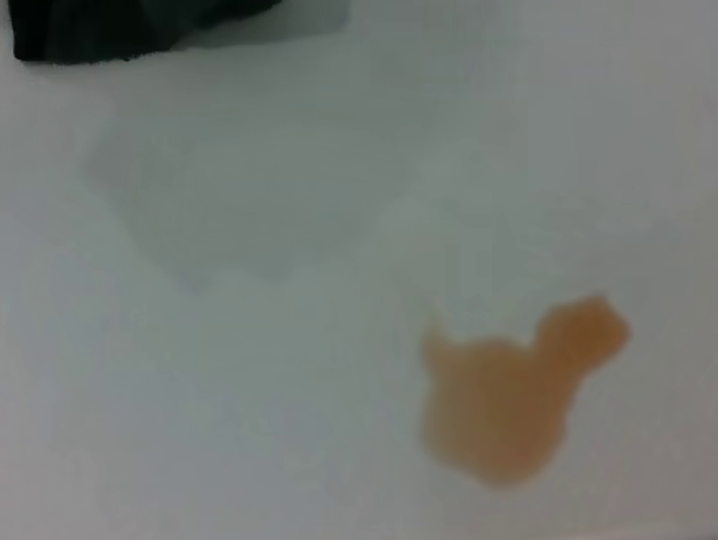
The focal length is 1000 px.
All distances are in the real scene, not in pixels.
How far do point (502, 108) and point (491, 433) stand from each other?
0.090m

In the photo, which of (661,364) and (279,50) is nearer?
(661,364)

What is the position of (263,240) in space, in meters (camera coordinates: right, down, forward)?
(-0.025, -0.008, 0.261)

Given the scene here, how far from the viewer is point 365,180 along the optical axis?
266 millimetres

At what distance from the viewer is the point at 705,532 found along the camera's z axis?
225mm

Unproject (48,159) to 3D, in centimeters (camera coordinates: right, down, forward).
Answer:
(-8.5, -3.0, 27.4)

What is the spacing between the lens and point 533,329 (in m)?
0.248

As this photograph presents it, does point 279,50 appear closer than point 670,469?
No

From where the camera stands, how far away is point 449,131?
271mm

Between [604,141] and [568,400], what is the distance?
0.072 metres

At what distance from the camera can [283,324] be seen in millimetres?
251

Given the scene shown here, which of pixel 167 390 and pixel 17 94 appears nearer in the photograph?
pixel 167 390

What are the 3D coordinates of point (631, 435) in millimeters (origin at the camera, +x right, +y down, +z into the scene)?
(64, 39, 237)

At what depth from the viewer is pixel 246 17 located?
287 millimetres

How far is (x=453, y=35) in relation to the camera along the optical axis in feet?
0.928

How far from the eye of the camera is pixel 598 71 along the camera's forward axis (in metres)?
0.276

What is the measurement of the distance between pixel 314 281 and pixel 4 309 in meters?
0.081

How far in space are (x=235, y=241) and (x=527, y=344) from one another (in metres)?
0.079

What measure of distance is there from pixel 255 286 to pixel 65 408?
5.6cm

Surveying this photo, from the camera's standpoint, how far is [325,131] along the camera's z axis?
0.272 meters

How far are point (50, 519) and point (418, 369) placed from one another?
95 mm
